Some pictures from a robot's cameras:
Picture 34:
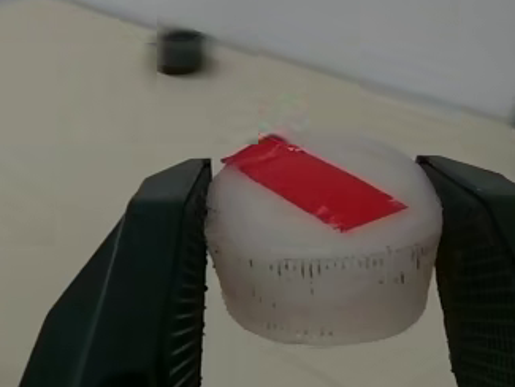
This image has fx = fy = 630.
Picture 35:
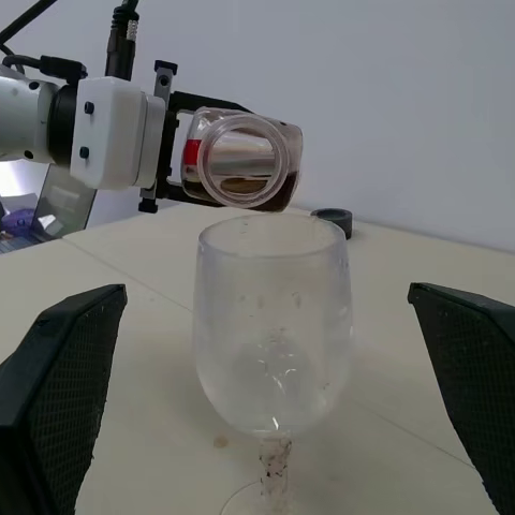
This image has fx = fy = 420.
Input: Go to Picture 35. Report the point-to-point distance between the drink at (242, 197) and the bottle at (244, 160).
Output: 2 centimetres
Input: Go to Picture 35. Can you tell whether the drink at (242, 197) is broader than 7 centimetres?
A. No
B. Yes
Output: A
